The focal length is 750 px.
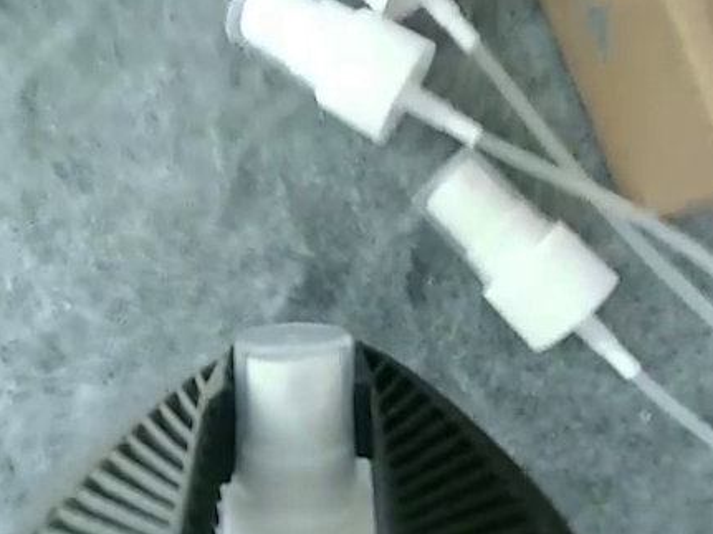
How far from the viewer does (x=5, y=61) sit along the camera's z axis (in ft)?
0.591

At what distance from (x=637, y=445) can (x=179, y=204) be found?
0.388 feet

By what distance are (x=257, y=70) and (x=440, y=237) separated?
0.058 metres

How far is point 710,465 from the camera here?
0.163 metres

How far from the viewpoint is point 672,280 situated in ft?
0.555

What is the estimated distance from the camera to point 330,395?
0.403 feet

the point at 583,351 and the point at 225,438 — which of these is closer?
the point at 225,438

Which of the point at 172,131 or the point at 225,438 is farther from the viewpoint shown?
the point at 172,131

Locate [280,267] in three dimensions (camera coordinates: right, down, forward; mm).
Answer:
(-18, 0, 174)

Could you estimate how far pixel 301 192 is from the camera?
175 millimetres

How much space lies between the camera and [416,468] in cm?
10.4

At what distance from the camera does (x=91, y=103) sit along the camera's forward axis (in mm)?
178

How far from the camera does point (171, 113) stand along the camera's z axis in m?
0.177

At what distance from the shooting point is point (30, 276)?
0.580 ft

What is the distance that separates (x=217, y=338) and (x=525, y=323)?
0.070 m

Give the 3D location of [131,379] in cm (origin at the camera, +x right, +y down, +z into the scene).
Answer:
(-5.3, 2.7, 17.5)

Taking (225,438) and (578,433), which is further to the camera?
(578,433)

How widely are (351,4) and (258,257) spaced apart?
0.205 feet

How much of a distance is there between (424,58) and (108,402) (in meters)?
0.106

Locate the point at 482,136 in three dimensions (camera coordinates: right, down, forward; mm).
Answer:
(29, -30, 173)

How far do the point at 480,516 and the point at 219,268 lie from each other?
99mm
